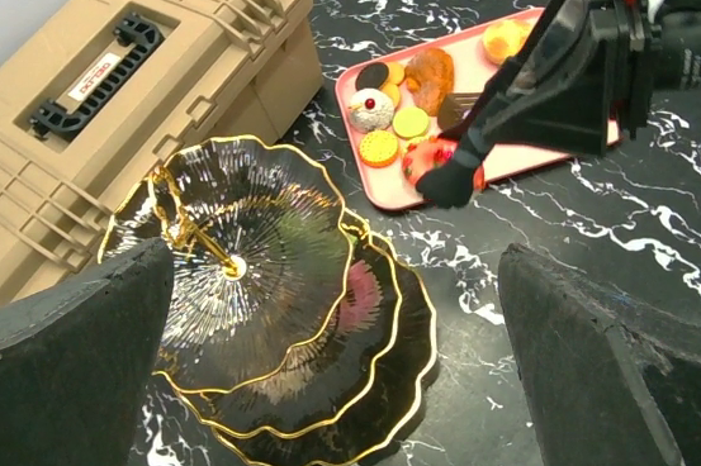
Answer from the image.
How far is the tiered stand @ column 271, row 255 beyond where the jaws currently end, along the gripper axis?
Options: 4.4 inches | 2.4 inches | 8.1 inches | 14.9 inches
4.4 inches

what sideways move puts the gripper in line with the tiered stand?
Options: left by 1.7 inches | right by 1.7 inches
left by 1.7 inches

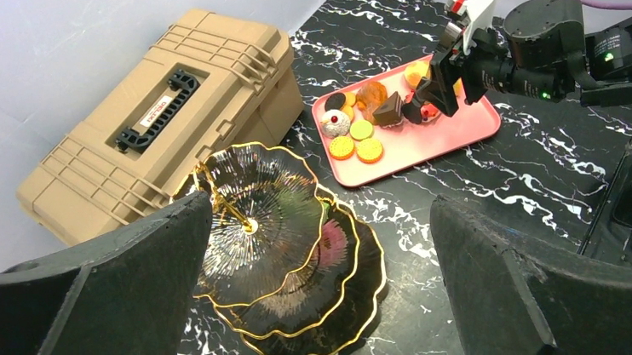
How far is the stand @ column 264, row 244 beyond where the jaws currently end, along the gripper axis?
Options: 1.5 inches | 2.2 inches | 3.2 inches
3.2 inches

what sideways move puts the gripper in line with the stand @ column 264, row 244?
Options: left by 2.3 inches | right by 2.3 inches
left by 2.3 inches

